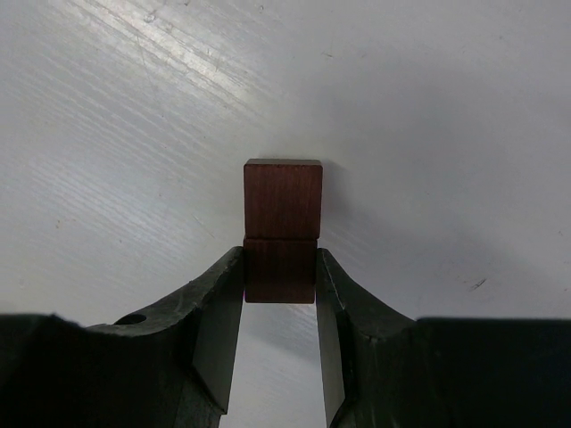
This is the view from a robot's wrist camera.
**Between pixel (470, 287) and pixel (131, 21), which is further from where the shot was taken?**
Pixel (470, 287).

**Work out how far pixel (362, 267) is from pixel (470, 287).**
5.8 centimeters.

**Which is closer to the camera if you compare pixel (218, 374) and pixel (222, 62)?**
Pixel (218, 374).

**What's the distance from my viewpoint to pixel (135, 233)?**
17.0 centimeters.

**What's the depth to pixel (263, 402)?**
20.2 centimeters.

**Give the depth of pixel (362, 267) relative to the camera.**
17.6 centimeters.

